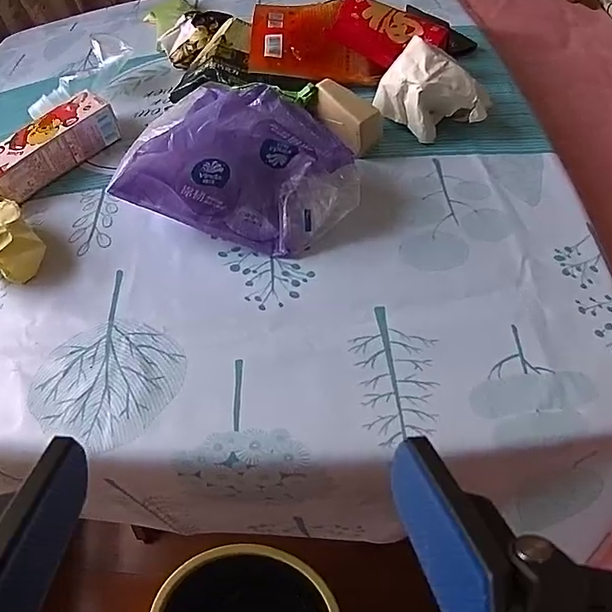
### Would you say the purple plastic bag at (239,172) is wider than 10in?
No.

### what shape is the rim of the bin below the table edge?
Round

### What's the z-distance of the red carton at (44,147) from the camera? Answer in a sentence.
It's 15.6in away.

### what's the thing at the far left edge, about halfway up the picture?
Crumpled yellow paper or wrapper

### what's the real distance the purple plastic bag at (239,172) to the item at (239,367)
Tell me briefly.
About 4.9in apart.

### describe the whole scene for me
A table with a white and teal plant-print cloth has crumpled packaging, wrappers and tissue scattered over its far half. The near half is clear, and a dark bin with a yellowish rim sits on the floor below the front edge. Two blue-padded gripper fingers reach in from the bottom of the view.

